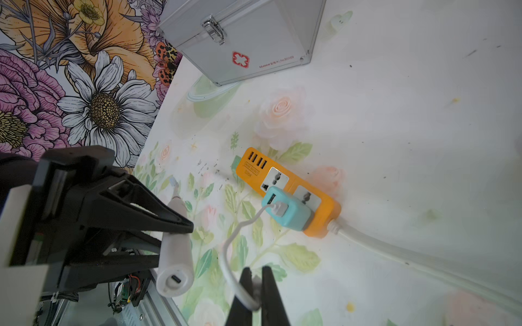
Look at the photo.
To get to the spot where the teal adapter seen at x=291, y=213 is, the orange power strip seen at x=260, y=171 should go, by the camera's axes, 29 millimetres to the right, 39 millimetres down and 88 millimetres back.
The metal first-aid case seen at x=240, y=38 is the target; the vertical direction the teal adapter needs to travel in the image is up.
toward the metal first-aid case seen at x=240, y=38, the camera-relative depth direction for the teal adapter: farther
